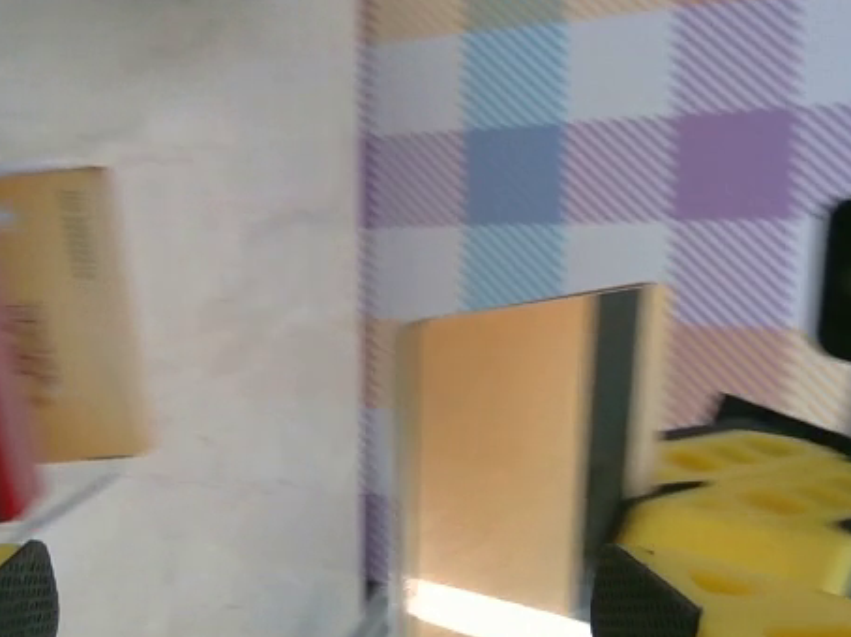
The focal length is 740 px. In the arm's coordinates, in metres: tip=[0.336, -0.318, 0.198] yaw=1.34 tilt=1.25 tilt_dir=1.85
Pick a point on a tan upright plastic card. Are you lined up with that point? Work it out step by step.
Tan upright plastic card: at (68, 325)
Going straight down, the gripper lands: left of the picture
Gap right in the picture ≈ 0.080 m
Gap up in the picture ≈ 0.034 m
Picture right, in the arm's axes = (cos(yaw), sin(yaw)) = (cos(1.34), sin(1.34)) = (0.229, 0.973)
Picture up, in the arm's axes = (-sin(yaw), cos(yaw)) = (-0.973, 0.229)
Move = gap right × picture right + gap up × picture up = 0.080 × (0.229, 0.973) + 0.034 × (-0.973, 0.229) = (-0.015, 0.086) m
Target = tip + move = (0.336, -0.318) + (-0.015, 0.086) = (0.321, -0.232) m
Distance to move = √((-0.015)² + 0.086²) = 0.087 m
Lined up (within 0.02 m)? 0.087 ≥ 0.02, so no
